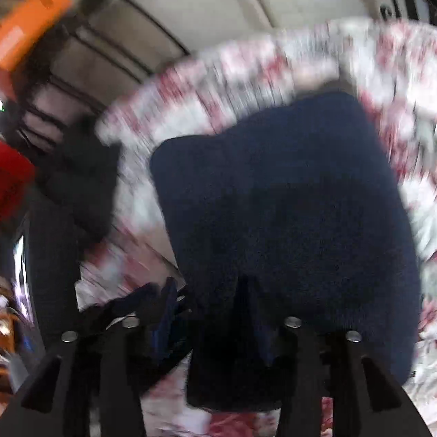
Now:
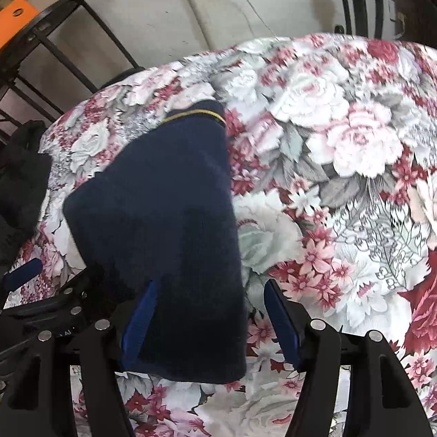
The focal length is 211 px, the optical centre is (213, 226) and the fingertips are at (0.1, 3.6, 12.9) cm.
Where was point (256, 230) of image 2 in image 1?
[420, 216]
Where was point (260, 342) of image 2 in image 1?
[428, 325]
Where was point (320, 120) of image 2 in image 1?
out of view
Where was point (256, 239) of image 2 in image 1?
[421, 225]
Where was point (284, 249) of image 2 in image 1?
out of view
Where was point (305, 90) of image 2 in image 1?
[419, 79]
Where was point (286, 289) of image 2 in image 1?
out of view
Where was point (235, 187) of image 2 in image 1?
[394, 173]
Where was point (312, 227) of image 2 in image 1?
out of view
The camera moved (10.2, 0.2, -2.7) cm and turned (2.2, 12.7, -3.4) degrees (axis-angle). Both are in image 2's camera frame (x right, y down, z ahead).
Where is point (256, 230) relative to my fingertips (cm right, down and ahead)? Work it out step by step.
Same point in image 1: (420, 216)
Lens distortion: too large to triangulate
Depth by eye ~ 16.6 cm
Right of the camera = (x - centre x) * depth / focal length = (256 - 213) * 16.6 / 211 = 3.4 cm
Down from the camera = (y - centre y) * depth / focal length = (230 - 226) * 16.6 / 211 = 0.3 cm
Offset = (right, down, depth) - fingertips = (3.4, 0.3, 16.6) - (0.1, 3.6, 12.9) = (3.3, -3.3, 3.7) cm
Between the fingers? no
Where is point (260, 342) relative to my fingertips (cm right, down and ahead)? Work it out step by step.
Same point in image 1: (428, 325)
Lens distortion: too large to triangulate
Depth by eye ~ 13.7 cm
Right of the camera ~ 3.5 cm
Down from the camera ~ 8.6 cm
Offset = (right, down, depth) - fingertips = (3.5, 8.6, 13.7) - (0.1, 3.6, 12.9) = (3.4, 5.0, 0.8) cm
Between the fingers? no
